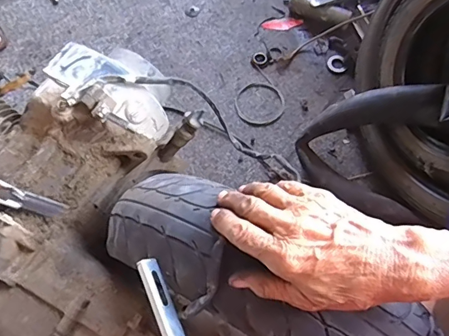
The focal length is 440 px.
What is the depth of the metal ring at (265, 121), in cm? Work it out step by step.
Edges: (233, 104), (285, 104)
Real size: about 10.6 cm
Size in pixels = 285 - 233 = 52 px
Depth = focal length * real size / size in pixels = 440 * 10.6 / 52 = 89.7 cm
